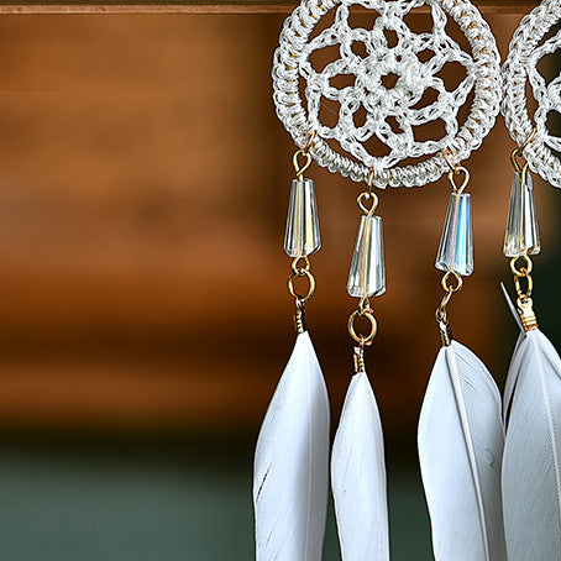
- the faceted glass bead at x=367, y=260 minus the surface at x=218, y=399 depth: -8.7 cm
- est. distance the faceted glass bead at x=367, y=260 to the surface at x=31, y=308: 11.2 cm
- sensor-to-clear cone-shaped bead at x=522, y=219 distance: 27.5 cm
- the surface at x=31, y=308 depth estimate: 36.3 cm
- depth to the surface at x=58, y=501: 34.9 cm
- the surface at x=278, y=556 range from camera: 28.0 cm
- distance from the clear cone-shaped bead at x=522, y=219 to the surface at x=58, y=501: 11.9 cm
